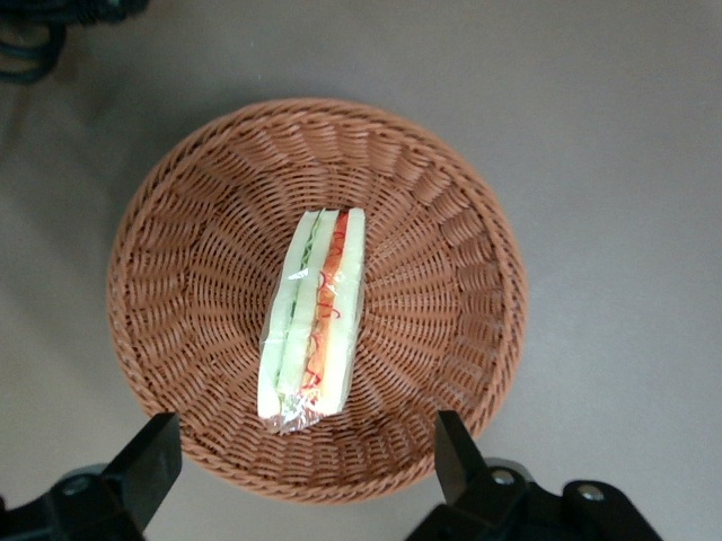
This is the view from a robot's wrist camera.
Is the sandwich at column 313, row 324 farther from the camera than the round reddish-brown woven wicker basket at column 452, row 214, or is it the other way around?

the round reddish-brown woven wicker basket

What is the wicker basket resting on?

a plain grey surface

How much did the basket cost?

The photo doesn't show a price, so I can't tell what the basket cost.

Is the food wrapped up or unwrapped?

It is wrapped in clear plastic.

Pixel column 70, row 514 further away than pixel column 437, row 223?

no

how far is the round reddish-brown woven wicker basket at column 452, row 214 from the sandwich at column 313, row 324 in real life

~13.0 centimeters

